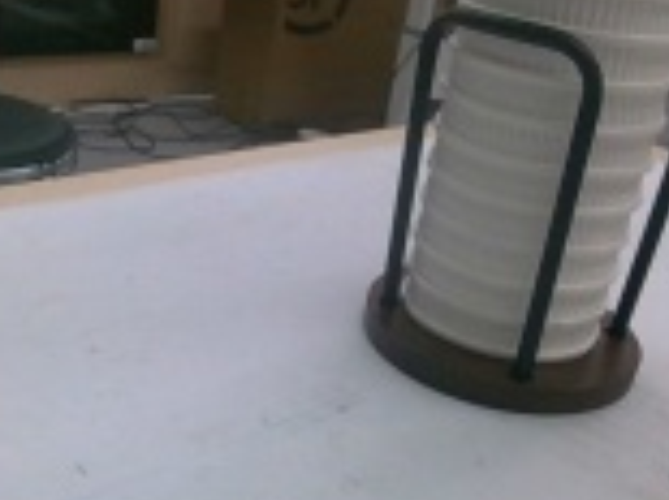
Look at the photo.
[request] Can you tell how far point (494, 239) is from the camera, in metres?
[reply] The depth is 0.333 metres.
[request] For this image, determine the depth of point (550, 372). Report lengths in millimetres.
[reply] It's roughly 343 millimetres from the lens.
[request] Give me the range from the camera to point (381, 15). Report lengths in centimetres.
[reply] 281.6 centimetres, roughly.
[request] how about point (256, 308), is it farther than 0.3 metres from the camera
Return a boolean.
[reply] True
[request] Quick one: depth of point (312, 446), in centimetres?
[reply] Estimated at 29.9 centimetres.
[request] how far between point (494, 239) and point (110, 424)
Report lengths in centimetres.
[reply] I get 14.6 centimetres.
